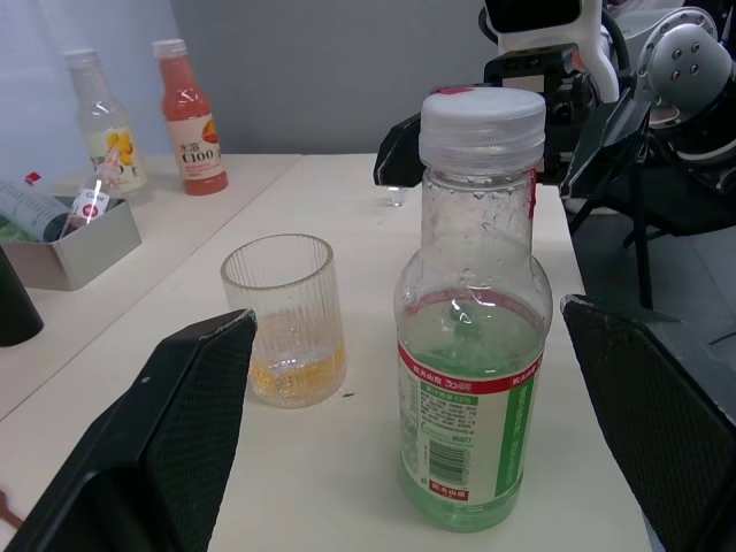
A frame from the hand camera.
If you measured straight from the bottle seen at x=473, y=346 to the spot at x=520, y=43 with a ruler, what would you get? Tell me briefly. About 14.6 cm.
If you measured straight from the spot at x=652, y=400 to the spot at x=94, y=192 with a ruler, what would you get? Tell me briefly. About 52.4 cm.
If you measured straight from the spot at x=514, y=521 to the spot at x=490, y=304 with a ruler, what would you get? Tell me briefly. About 12.4 cm.
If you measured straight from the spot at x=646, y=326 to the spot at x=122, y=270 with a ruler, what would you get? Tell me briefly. About 49.4 cm.
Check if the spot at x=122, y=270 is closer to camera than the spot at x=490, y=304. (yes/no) No.
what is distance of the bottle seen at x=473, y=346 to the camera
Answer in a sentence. Its depth is about 16.6 cm.
